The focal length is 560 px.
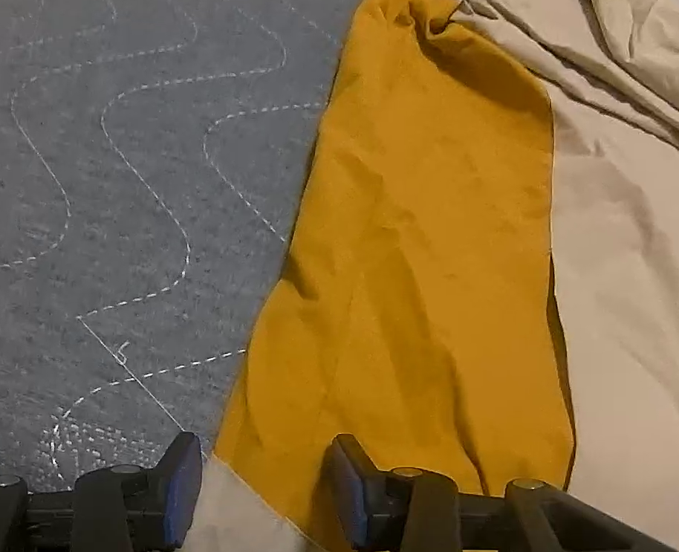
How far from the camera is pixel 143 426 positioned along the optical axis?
17.9 centimetres

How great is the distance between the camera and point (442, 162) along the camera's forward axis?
0.265 m

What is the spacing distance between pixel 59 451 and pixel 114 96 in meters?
0.184

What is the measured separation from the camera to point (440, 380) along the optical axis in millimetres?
194

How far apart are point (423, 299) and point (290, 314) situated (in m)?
0.050

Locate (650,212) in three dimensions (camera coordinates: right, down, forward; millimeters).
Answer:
(178, -38, 277)

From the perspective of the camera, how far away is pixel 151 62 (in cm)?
28.1

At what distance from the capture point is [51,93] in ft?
0.829

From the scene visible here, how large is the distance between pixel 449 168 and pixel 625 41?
297mm

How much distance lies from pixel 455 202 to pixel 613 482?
0.139m

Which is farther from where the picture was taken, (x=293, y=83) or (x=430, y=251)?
(x=293, y=83)

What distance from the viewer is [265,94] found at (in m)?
0.286

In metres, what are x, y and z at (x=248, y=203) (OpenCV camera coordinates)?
(-0.041, -0.033, 0.244)

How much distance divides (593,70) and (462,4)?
117mm

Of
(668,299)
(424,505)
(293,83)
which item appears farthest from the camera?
(293,83)

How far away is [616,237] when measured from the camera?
0.886ft

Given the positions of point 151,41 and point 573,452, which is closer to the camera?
point 573,452

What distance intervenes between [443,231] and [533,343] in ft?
0.198

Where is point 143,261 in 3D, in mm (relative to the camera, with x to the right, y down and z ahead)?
(-80, -7, 216)

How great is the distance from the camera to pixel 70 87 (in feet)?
0.846

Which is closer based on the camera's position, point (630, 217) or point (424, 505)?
point (424, 505)

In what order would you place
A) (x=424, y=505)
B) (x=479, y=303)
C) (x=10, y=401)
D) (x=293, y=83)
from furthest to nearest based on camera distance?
1. (x=293, y=83)
2. (x=479, y=303)
3. (x=10, y=401)
4. (x=424, y=505)

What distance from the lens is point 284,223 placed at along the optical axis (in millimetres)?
243
